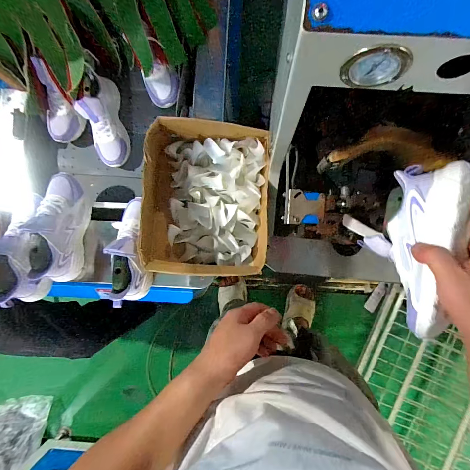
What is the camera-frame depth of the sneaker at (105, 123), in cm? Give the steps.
Edge pixels: (85, 76), (127, 160)
Actual size across the line of sight ≈ 24.2 cm
Size in the image = √((127 - 85)² + (160 - 76)²) = 94 px
Focal length ≈ 280 px
Depth = focal length × actual size / size in the image = 280 × 24.2 / 94 = 72.1 cm
